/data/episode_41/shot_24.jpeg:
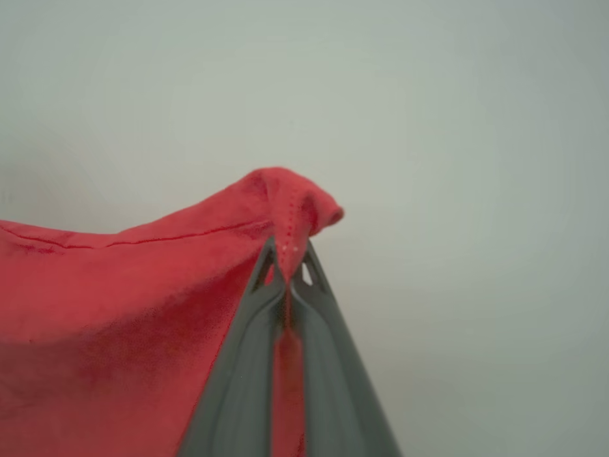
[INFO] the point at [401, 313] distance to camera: 26 cm.
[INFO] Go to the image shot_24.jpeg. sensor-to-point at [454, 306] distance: 25 cm.
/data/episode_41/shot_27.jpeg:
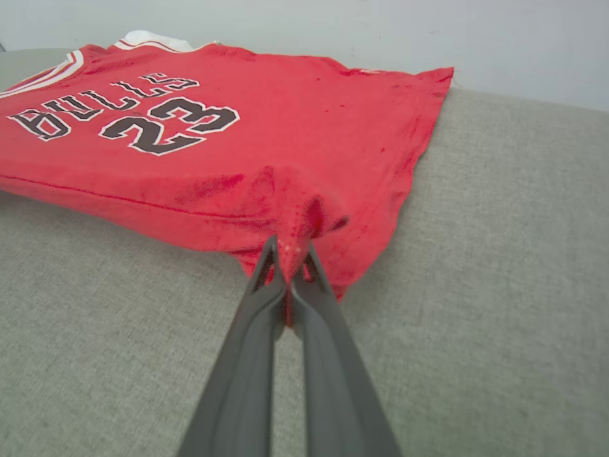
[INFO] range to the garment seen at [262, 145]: 22 cm.
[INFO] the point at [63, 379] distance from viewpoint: 14 cm.
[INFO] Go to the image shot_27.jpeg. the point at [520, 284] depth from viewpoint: 16 cm.
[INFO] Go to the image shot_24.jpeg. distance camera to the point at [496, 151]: 22 cm.
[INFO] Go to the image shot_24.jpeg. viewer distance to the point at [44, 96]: 28 cm.
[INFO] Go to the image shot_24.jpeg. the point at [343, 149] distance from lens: 24 cm.
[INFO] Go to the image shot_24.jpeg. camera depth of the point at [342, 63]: 23 cm.
